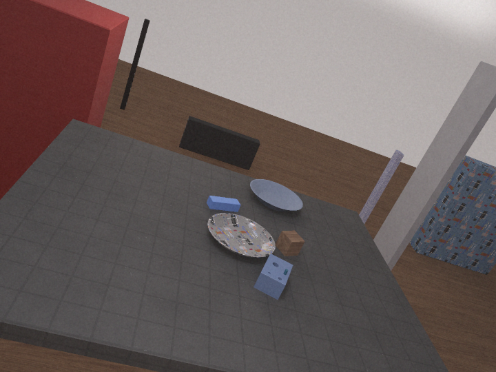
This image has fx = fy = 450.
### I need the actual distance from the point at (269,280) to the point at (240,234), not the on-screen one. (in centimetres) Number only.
16.4

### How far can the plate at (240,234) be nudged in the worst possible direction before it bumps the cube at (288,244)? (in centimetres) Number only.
1.5

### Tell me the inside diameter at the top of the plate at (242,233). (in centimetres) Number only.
13.4

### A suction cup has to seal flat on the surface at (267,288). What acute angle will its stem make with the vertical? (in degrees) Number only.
90

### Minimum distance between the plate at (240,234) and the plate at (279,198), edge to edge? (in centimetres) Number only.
10.8

